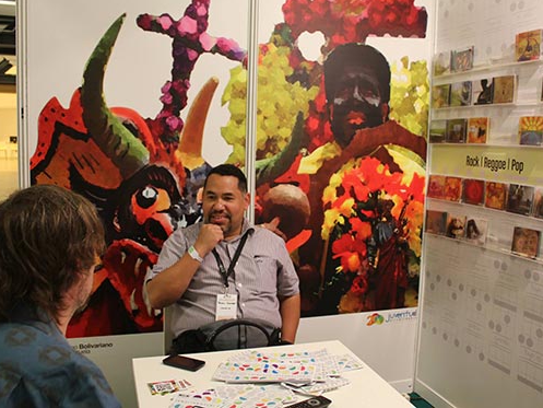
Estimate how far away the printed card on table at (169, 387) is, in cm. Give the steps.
Opposite edges: (149, 389), (191, 384)
True span ≈ 13.7 cm
Apparent span = sqrt((191 - 149)^2 + (389 - 384)^2) = 42 px
Focal length ≈ 550 px
Distance from the camera = focal length * true span / apparent span = 550 * 13.7 / 42 = 179.4 cm
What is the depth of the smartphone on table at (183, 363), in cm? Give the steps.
Opposite edges: (164, 358), (202, 367)
True span ≈ 14.0 cm
Apparent span = sqrt((202 - 164)^2 + (367 - 358)^2) = 39 px
Distance from the camera = focal length * true span / apparent span = 550 * 14.0 / 39 = 197.4 cm
